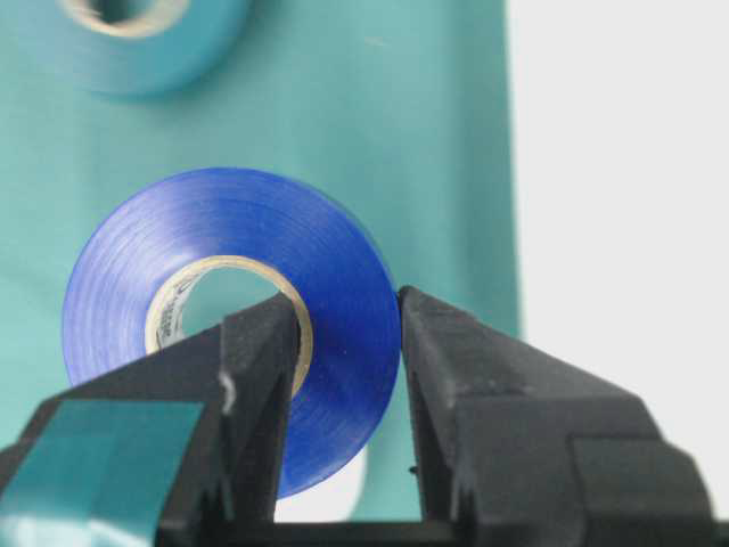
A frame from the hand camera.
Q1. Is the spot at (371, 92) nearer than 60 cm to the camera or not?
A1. Yep.

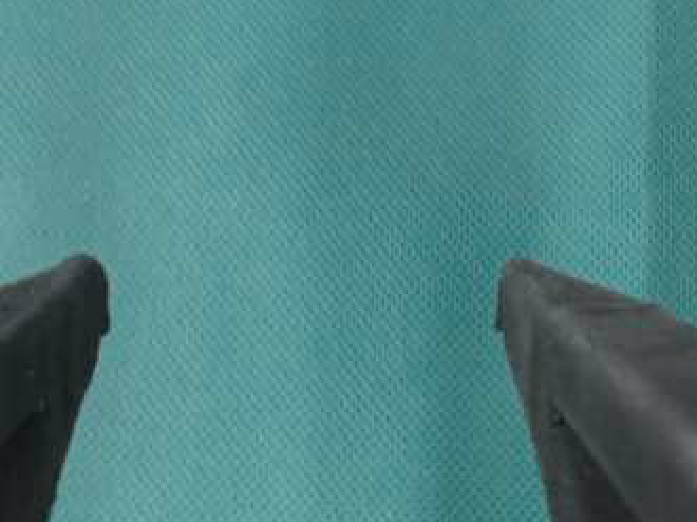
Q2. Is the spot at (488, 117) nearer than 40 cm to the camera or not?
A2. Yep.

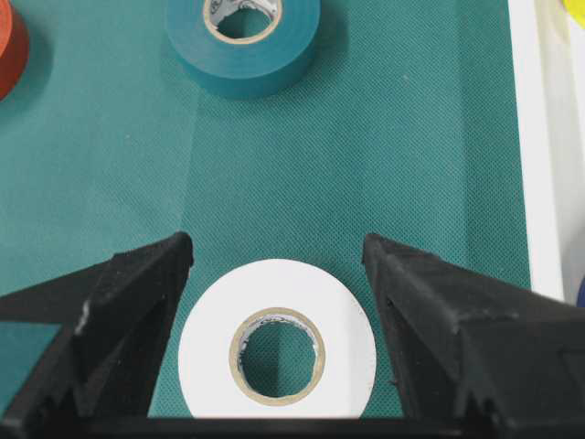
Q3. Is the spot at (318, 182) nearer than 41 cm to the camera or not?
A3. Yep.

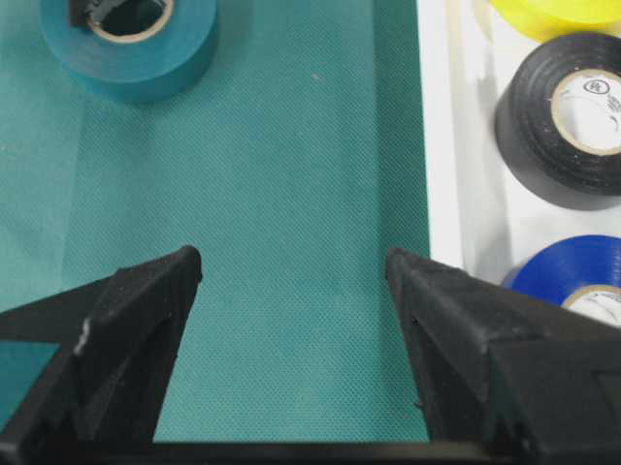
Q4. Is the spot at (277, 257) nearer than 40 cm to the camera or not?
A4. Yep.

